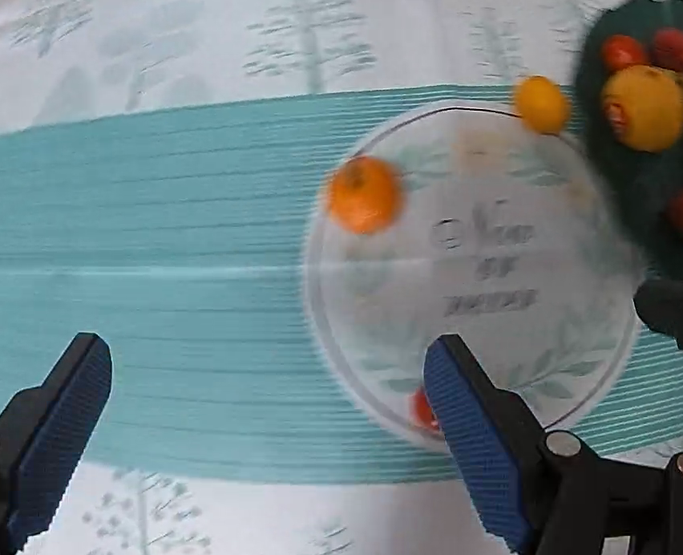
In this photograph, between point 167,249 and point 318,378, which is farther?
point 167,249

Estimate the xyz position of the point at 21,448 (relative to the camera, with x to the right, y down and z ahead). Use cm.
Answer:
(-5.3, 3.2, 6.9)

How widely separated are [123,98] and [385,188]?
203mm

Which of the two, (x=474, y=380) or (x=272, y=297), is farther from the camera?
(x=272, y=297)

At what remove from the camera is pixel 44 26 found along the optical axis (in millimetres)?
336

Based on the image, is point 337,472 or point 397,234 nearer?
point 337,472

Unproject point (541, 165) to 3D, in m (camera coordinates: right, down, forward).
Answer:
(0.124, -0.064, 0.279)

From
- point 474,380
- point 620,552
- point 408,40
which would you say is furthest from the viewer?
point 408,40

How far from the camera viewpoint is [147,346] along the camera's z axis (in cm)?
26.5

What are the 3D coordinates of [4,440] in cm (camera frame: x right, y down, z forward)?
(-5.8, 3.2, 6.9)

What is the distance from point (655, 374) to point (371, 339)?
17.3 centimetres

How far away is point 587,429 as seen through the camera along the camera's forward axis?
0.792 ft

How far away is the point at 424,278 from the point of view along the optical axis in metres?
0.267

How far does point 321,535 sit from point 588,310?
187 millimetres

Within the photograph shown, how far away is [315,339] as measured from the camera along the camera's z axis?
262 millimetres

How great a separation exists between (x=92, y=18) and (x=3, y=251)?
210 mm

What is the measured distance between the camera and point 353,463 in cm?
24.5

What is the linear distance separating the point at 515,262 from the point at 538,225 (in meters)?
0.027

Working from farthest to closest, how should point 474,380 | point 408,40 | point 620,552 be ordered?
point 408,40
point 620,552
point 474,380

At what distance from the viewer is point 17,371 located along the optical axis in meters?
0.262

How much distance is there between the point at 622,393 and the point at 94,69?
16.60 inches

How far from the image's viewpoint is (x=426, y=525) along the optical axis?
0.235m

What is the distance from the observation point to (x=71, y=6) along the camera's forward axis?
340 mm
